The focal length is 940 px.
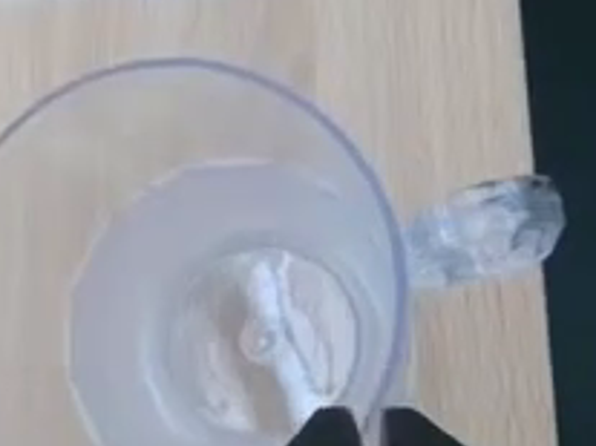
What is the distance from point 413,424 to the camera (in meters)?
0.10

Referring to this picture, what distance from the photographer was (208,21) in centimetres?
23.0

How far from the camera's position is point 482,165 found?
0.685 feet

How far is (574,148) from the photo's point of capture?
13.79 inches

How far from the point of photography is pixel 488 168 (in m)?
0.21

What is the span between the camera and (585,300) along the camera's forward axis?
1.107ft
